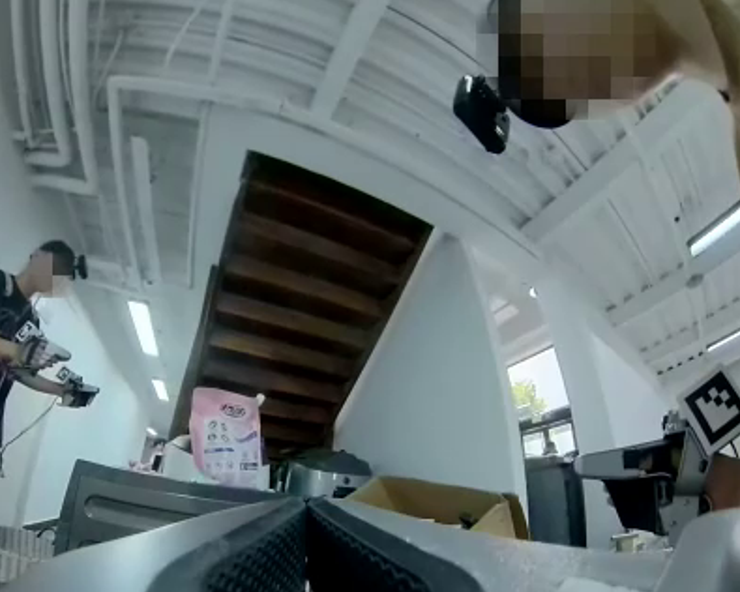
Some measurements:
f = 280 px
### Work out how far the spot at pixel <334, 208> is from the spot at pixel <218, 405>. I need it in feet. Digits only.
4.8

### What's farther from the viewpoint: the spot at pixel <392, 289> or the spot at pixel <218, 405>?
spot at pixel <392, 289>

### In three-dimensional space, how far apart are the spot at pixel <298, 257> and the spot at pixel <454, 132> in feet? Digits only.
4.1

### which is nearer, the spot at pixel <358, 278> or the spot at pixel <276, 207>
spot at pixel <276, 207>

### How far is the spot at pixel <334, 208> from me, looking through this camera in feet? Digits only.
5.9

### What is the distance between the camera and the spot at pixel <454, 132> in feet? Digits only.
5.5

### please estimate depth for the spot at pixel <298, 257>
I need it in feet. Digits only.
6.2

